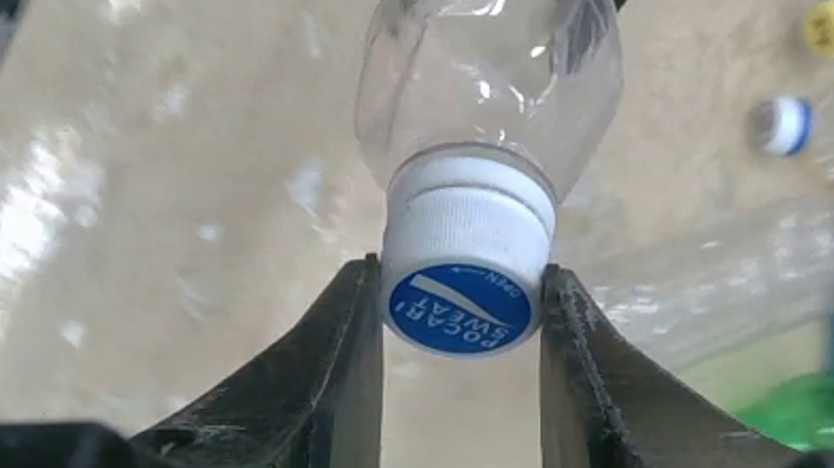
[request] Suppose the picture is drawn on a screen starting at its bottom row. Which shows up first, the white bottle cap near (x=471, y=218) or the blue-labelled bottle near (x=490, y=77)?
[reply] the white bottle cap
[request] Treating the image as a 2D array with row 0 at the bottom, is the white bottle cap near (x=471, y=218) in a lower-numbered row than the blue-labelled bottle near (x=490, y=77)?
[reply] yes
